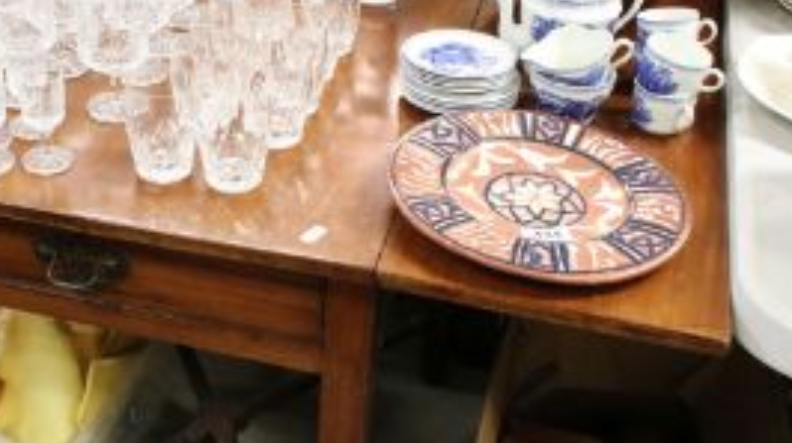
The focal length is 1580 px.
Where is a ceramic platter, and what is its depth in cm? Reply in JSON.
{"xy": [540, 197], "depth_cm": 151.8}
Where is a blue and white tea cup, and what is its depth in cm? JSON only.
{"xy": [576, 55], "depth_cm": 163.1}
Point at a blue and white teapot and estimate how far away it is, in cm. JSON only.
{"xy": [567, 1], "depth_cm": 164.9}
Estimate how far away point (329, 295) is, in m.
1.52
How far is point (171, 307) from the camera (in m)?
1.60
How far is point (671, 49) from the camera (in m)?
1.60
